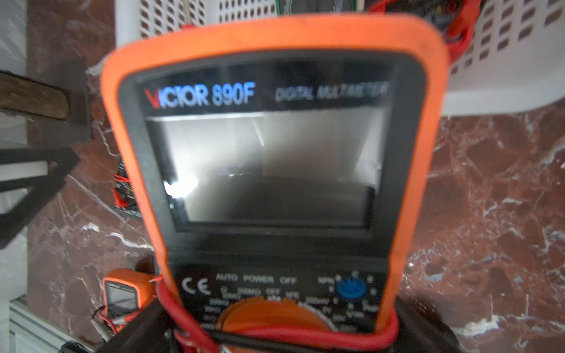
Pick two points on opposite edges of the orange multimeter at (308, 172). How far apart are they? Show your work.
Physical span ≈ 7.9 cm
Edge pixels: (127, 169), (426, 174)
Span in the image = √((426 - 127)² + (174 - 169)²) = 299 px
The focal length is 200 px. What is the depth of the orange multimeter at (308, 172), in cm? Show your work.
Depth = focal length · physical span / span in the image = 200 · 7.9 / 299 = 5.3 cm
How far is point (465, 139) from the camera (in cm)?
20.7
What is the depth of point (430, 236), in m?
0.22
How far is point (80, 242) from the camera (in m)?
0.40
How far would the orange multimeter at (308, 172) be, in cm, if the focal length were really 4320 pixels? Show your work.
Depth = focal length · physical span / span in the image = 4320 · 7.9 / 299 = 114.1 cm
